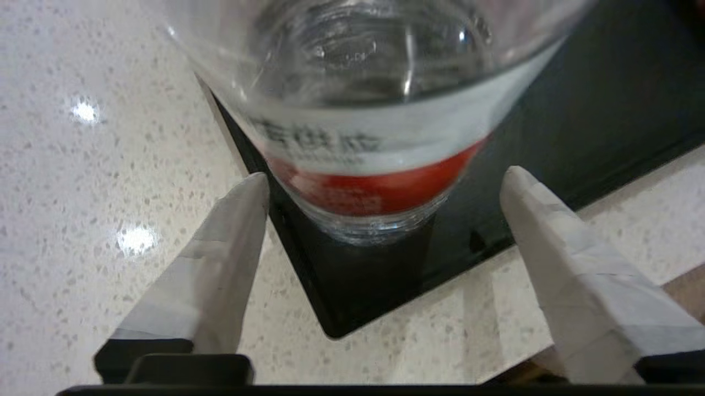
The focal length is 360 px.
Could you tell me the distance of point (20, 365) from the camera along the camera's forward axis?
17.1 centimetres

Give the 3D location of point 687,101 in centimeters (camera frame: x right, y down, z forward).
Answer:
(15.8, -4.8, 16.7)

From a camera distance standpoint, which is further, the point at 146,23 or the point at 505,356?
the point at 146,23

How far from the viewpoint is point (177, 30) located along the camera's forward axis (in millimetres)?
191

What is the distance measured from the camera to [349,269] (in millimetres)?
165

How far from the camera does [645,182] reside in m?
0.166

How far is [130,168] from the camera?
7.22 inches

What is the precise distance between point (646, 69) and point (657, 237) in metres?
0.081

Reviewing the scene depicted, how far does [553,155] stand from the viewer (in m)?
0.168

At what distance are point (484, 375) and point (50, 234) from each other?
8.72 inches

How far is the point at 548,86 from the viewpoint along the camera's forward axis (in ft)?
0.573

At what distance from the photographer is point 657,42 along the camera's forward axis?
0.561 feet

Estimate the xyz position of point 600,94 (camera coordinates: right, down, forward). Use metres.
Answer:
(0.120, -0.053, 0.171)

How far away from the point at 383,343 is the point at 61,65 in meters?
0.227

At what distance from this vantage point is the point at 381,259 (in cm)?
16.5

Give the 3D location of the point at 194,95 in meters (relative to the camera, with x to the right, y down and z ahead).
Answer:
(-0.083, -0.057, 0.188)

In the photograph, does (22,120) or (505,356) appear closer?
(505,356)

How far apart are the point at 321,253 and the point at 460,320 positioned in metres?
0.070

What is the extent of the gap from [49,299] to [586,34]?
296 mm

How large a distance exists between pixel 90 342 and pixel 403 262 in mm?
154
